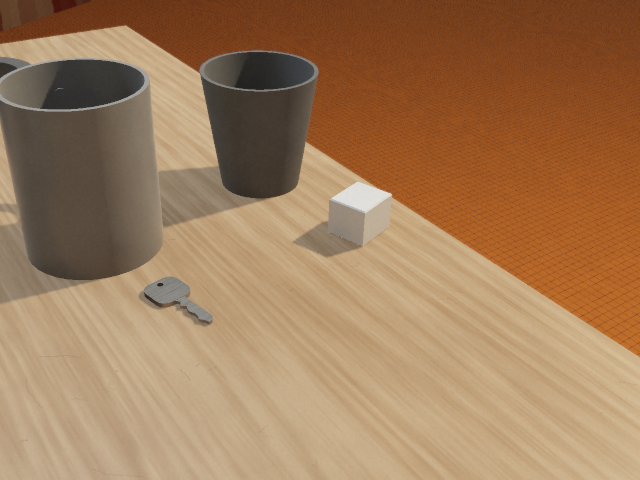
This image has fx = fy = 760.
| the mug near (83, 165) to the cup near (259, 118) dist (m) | 0.140 |
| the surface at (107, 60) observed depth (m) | 0.493 |
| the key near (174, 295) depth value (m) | 0.464 |
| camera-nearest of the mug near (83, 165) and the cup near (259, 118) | mug |
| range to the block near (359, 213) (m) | 0.513 |
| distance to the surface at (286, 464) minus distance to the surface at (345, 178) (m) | -0.252 |
